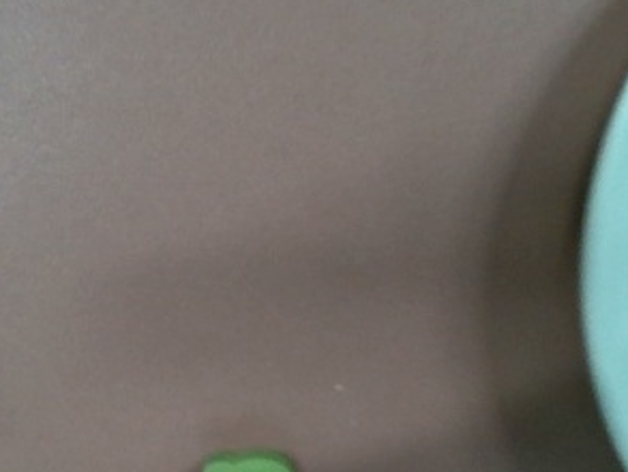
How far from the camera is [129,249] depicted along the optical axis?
20.0cm

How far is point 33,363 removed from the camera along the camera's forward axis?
198mm

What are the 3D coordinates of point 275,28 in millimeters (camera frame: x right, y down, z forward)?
(-10, -48, 202)

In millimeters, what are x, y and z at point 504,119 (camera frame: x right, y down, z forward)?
(46, -28, 210)

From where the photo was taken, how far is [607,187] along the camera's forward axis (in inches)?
7.29

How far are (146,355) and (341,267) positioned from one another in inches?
2.08

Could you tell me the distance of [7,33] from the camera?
0.194 m

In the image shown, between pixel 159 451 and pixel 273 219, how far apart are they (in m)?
0.065

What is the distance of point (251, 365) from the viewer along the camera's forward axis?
0.674 feet

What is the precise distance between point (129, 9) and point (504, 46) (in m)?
0.090

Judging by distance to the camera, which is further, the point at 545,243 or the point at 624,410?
the point at 545,243

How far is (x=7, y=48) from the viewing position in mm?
194

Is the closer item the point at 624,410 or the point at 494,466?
the point at 624,410

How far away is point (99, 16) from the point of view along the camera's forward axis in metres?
0.196

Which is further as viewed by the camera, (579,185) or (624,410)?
(579,185)

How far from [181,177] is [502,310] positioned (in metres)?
0.087

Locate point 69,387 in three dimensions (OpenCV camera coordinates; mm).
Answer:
(-61, 37, 200)

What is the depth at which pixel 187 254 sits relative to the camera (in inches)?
7.95

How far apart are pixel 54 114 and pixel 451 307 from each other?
0.107 metres

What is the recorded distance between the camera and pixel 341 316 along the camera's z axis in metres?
0.208
